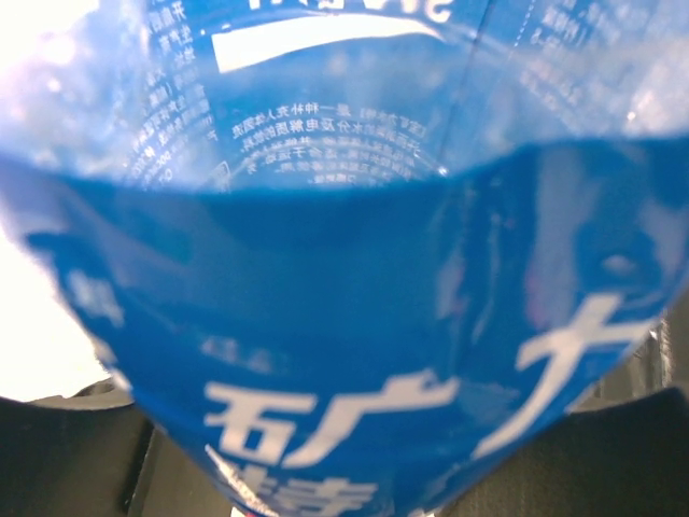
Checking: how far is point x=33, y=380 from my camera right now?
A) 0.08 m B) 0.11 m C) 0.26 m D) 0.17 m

C

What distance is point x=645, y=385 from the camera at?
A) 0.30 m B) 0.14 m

A

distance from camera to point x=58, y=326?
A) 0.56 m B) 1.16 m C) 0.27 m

C

